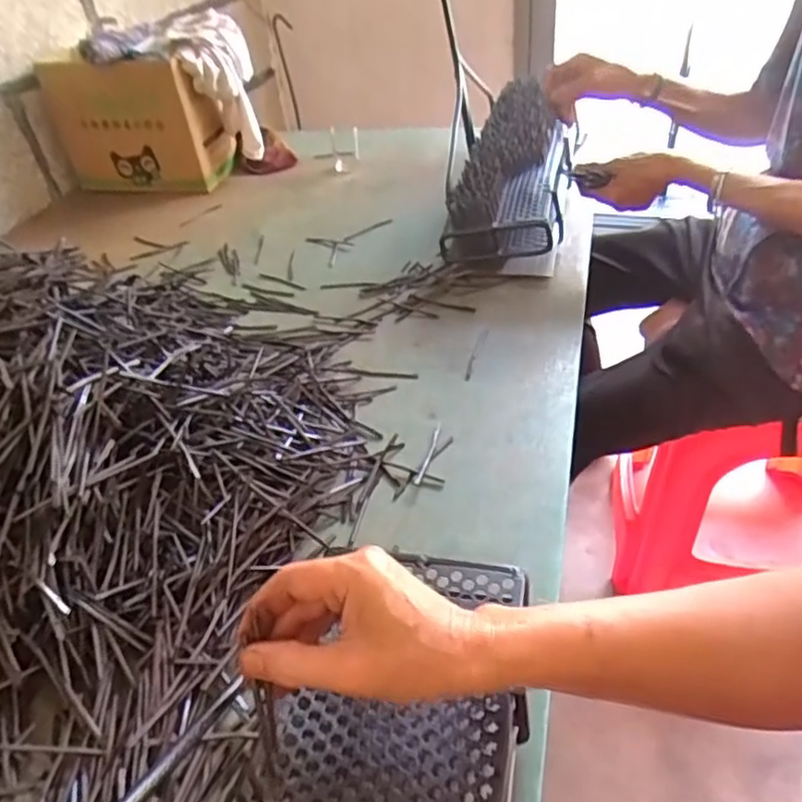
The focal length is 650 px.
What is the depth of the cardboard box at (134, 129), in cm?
126.3
